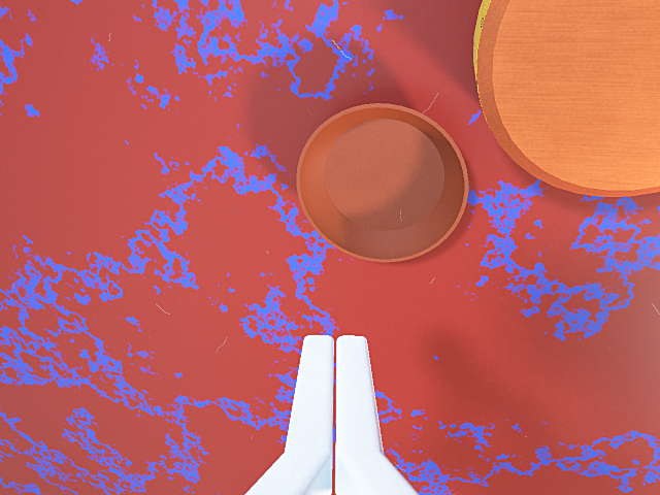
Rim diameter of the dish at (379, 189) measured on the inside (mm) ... 62 mm
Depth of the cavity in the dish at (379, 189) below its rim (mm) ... 11 mm
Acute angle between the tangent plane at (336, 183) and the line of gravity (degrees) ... 90°
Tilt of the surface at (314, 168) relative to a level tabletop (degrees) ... 56°
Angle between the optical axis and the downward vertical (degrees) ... 34°
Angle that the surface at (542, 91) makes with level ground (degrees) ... 0°
